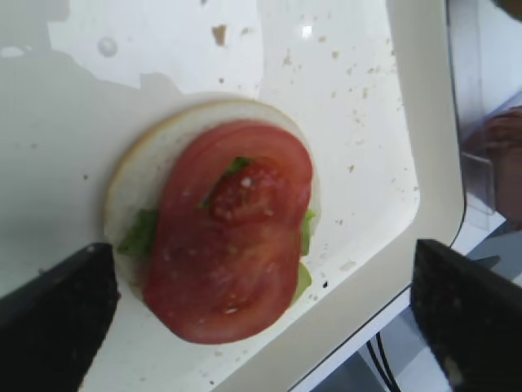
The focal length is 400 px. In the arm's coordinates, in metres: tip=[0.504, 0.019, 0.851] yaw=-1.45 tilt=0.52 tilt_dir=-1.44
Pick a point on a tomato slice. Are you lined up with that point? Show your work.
Tomato slice: pixel (222, 281)
Going straight down, the gripper lands at: (222, 227)
Error right in the image ≈ -0.002 m
Error up in the image ≈ -0.020 m
Image right, in the arm's axes = (cos(yaw), sin(yaw)) = (cos(-1.45), sin(-1.45)) = (0.121, -0.993)
Image up, in the arm's axes = (-sin(yaw), cos(yaw)) = (0.993, 0.121)
Move = error right · image right + error up · image up = -0.002 · (0.121, -0.993) + (-0.020) · (0.993, 0.121) = (-0.020, 0.000) m
Target = tip + move = (0.504, 0.019) + (-0.020, 0.000) = (0.484, 0.019) m
Length of the move = √((-0.020)² + 0.000²) = 0.02000 m
Lined up (within 0.02 m)? 0.02000 ≥ 0.02, so no
